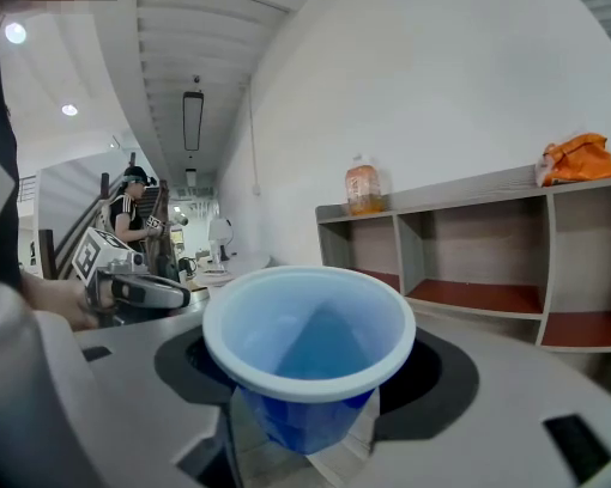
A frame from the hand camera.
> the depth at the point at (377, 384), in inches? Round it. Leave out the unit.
2
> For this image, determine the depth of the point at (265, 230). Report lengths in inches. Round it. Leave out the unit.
61
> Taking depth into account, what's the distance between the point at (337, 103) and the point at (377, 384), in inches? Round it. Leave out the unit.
34
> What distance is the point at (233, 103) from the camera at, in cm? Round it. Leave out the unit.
183
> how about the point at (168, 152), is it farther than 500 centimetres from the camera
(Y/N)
N.
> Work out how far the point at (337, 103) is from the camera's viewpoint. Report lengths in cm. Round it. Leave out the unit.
61
